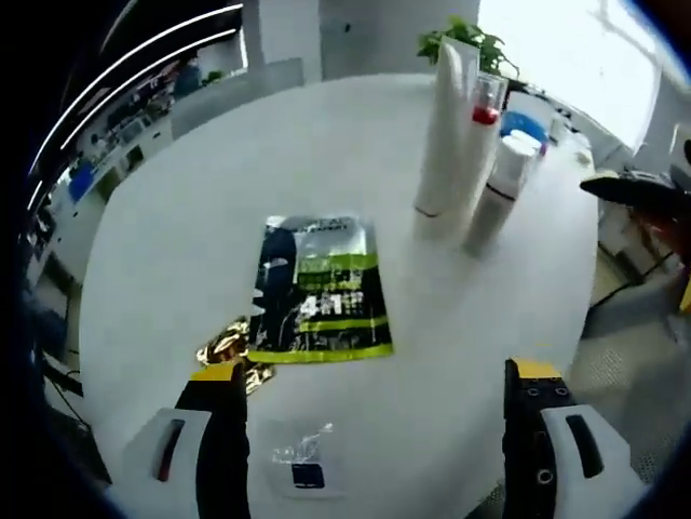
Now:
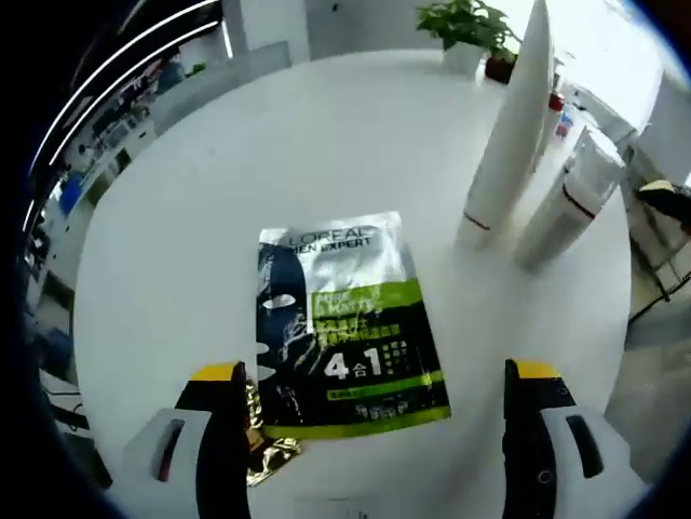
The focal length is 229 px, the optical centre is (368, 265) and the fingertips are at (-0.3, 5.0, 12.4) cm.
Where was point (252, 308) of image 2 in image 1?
[254, 268]
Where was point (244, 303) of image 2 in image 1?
[246, 266]
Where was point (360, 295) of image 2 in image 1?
[333, 261]
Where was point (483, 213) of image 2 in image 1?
[426, 204]
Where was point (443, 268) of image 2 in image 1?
[398, 247]
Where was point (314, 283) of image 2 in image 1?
[302, 252]
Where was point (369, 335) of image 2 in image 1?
[336, 286]
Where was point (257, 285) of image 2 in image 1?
[260, 252]
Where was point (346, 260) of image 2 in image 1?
[327, 238]
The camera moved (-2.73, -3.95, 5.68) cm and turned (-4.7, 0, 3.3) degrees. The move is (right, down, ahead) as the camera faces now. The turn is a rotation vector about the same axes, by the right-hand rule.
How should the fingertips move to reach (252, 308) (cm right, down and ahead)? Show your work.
In image 1: (254, 268)
Lens distortion: too large to triangulate
Depth: about 15.1 cm
Right of the camera: about -8.6 cm
Down from the camera: about 3.1 cm
Offset = (right, down, depth) - fingertips = (-8.6, 3.1, 15.1) - (-0.3, 5.0, 12.4) = (-8.3, -1.9, 2.7) cm
Is that point where the fingertips would close? no
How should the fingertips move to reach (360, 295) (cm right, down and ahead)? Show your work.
In image 1: (333, 261)
Lens distortion: small
With the camera's turn undone = (333, 261) rotated by (4.7, 0, -3.3) degrees = (332, 244)
Shift in y = 244 - 295 = -51 px
Pixels from centre = 244 - 265 = -21 px
Depth = (focal length * move down - pixels from centre * move ahead) / shift = (229 * (-3.95) - (-21) * 5.68) / (-51) = (-904.55 - (-119.28)) / (-51) = -785.27 / (-51) = 15.4 cm
Right of the camera = (x - centre x) * depth / focal length = (360 - 368) * 15.4 / 229 = -0.5 cm
Down from the camera = (y - centre y) * depth / focal length = (295 - 265) * 15.4 / 229 = 2.0 cm
Offset = (right, down, depth) - fingertips = (-0.5, 2.0, 15.4) - (-0.3, 5.0, 12.4) = (-0.2, -3.0, 3.0) cm
Is that point where the fingertips would close? no
